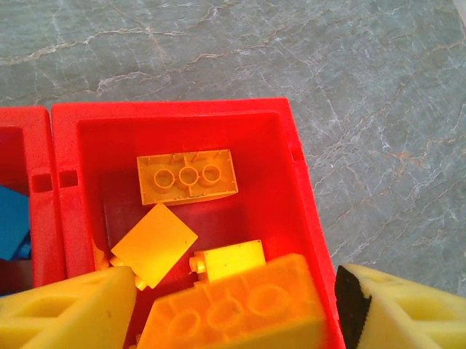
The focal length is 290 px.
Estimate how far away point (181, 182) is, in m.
0.18
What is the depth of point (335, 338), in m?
0.14
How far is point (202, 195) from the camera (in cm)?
18.8
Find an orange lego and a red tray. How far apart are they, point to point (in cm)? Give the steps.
Orange lego: at (178, 178), depth ≈ 18.3 cm
Red tray: at (100, 137), depth ≈ 13.6 cm
Offset across the image ≈ 3.5 cm
Depth offset = 18.3 - 13.6 = 4.7 cm
Distance = √(offset across the image² + depth offset²) = √(3.5² + 4.7²) = 5.9 cm
